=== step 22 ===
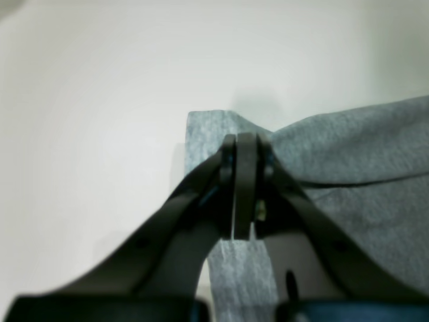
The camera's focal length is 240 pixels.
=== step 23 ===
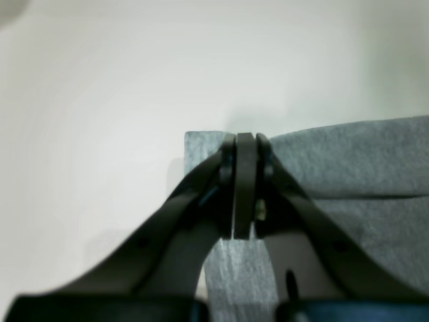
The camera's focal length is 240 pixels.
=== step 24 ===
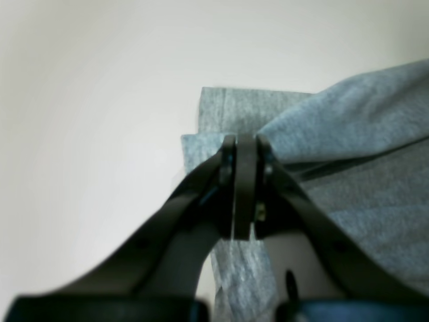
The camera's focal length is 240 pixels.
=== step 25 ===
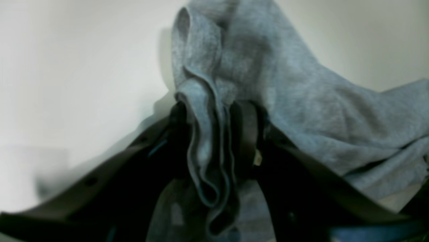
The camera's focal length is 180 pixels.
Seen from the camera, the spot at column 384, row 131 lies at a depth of 15.7 cm.
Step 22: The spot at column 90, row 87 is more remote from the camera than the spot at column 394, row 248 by 5.7 cm.
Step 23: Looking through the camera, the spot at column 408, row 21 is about 21.9 cm away.
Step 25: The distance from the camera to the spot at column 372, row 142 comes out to 15.5 cm.
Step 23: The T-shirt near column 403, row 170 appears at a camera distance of 17.7 cm.
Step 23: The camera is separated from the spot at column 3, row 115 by 22.9 cm.
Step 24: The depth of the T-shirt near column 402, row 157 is 18.1 cm.
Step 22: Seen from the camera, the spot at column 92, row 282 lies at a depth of 5.4 cm.
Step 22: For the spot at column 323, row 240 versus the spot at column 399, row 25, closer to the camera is the spot at column 323, row 240.
